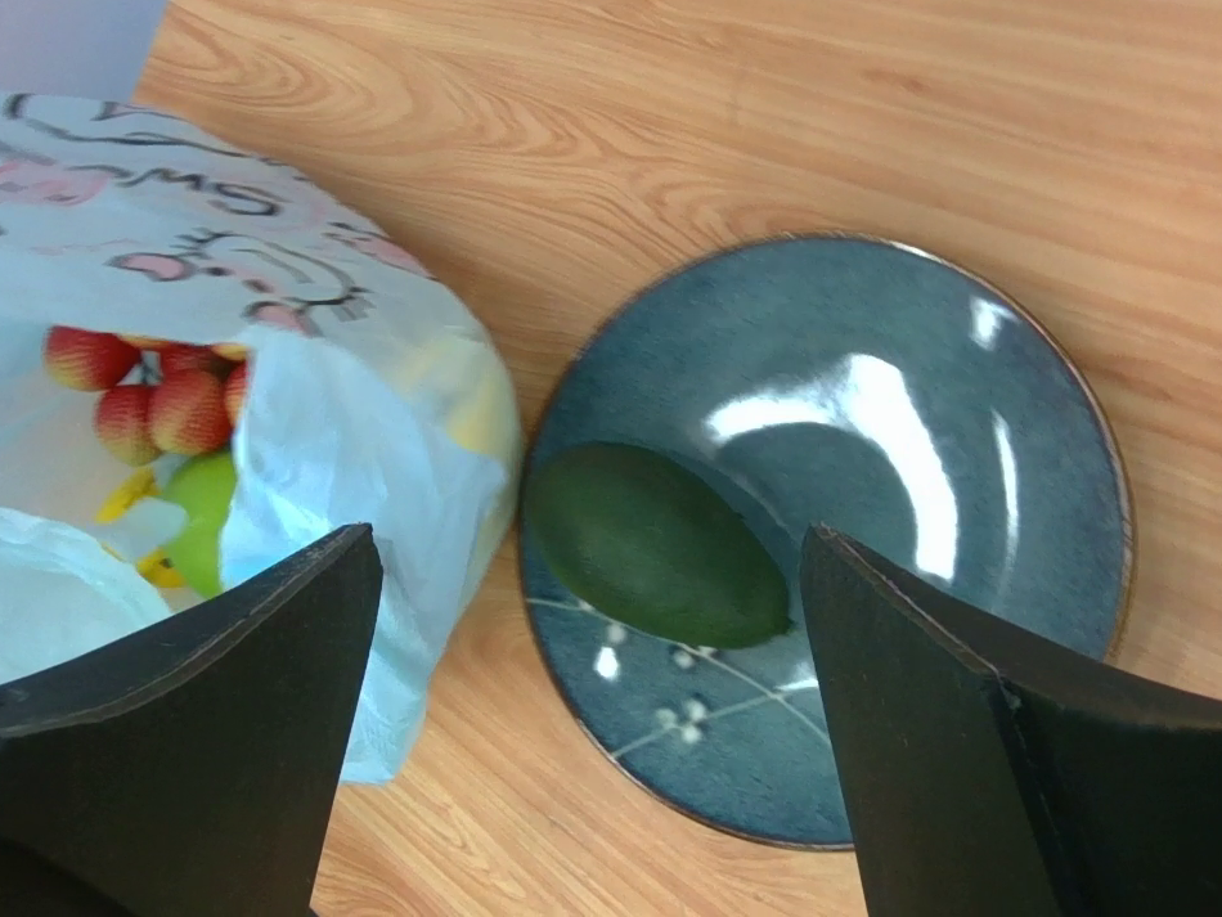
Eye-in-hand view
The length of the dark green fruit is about 10 cm.
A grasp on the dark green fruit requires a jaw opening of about 5 cm.
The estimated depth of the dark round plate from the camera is 30 cm.
